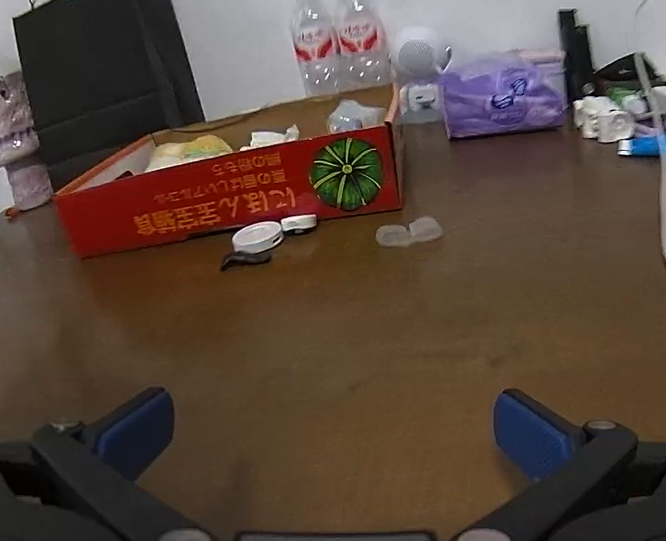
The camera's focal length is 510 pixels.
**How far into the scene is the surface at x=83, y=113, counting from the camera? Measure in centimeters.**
67.8 centimeters

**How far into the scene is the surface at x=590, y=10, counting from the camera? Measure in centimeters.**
60.8 centimeters

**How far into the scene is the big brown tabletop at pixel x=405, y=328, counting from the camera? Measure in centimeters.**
26.5 centimeters

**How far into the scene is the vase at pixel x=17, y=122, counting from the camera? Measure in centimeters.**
70.3 centimeters

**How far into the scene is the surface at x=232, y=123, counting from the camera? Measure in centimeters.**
60.7 centimeters

